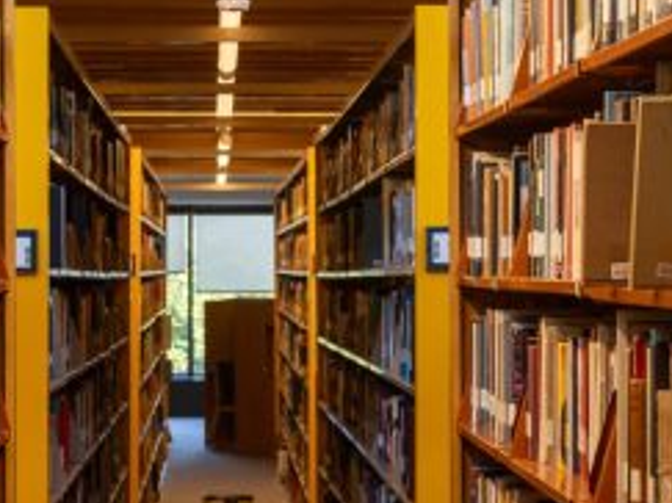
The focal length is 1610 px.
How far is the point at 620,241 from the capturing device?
279cm

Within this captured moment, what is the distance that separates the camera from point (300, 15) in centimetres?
695

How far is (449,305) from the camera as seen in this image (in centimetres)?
427

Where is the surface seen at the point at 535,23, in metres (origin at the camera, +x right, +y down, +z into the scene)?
(0.42, -0.48, 3.47)

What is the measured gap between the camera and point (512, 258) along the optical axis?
11.7 ft

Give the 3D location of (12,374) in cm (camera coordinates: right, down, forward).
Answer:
(-87, 33, 427)

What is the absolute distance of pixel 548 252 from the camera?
3285 millimetres

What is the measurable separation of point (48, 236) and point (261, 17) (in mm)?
2795

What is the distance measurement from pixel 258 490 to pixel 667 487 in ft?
33.4

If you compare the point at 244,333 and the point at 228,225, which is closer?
the point at 244,333

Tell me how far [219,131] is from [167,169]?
3639 millimetres

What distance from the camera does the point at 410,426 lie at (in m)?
4.94

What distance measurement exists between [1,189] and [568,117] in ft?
4.81

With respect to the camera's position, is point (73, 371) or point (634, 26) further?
point (73, 371)

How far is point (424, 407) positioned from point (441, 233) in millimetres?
488

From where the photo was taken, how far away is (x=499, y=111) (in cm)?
370

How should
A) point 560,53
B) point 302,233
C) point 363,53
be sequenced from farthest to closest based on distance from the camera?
point 302,233
point 363,53
point 560,53

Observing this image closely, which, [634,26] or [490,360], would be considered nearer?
[634,26]

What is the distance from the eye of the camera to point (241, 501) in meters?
10.0

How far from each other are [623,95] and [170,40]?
4752 millimetres

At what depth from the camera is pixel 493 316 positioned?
3.92 metres

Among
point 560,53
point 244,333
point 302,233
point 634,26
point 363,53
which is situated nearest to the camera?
point 634,26

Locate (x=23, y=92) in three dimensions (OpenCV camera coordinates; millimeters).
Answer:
(-860, -438, 4398)
